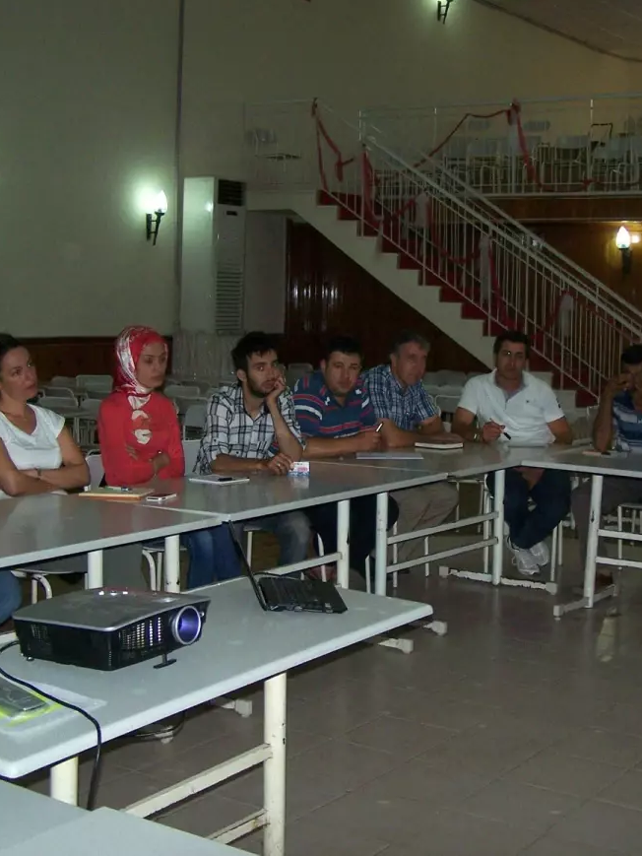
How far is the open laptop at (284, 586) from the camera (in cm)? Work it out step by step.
Endpoints: (235, 553), (346, 606)
Real span ≈ 27.5 cm
Span in pixels = sqrt((346 - 235)^2 + (606 - 553)^2) = 123 px
Focal length ≈ 1160 px
Depth = focal length * real span / span in pixels = 1160 * 27.5 / 123 = 259.3 cm
